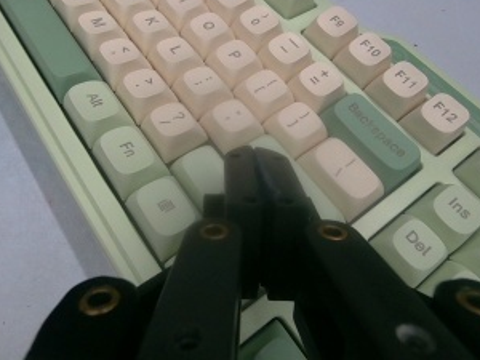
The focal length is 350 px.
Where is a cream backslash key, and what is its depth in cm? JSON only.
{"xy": [341, 176], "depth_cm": 11.4}
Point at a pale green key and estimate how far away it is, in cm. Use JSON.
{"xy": [200, 172], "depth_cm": 11.1}
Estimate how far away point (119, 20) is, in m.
0.146
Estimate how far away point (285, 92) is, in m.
0.129
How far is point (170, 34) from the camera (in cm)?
14.1
